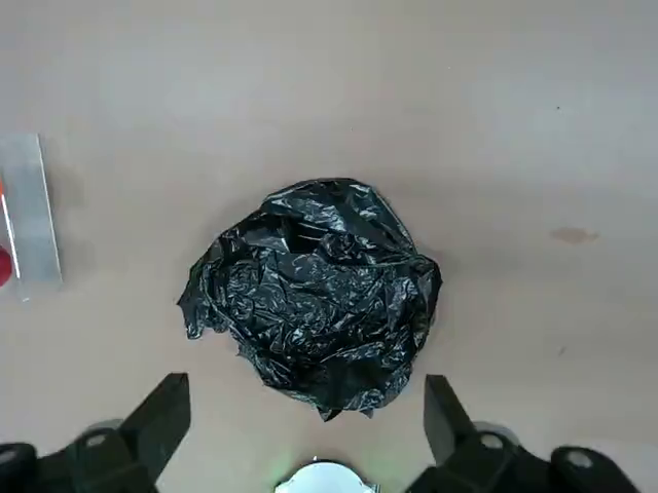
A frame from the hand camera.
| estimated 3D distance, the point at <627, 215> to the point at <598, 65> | 227 mm |
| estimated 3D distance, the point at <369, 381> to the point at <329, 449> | 204 mm |
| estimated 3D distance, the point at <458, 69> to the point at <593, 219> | 311 mm |
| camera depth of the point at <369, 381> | 618 mm |
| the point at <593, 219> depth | 609 mm |
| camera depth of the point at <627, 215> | 607 mm |
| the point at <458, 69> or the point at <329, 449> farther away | the point at <329, 449> |
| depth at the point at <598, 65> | 549 mm |
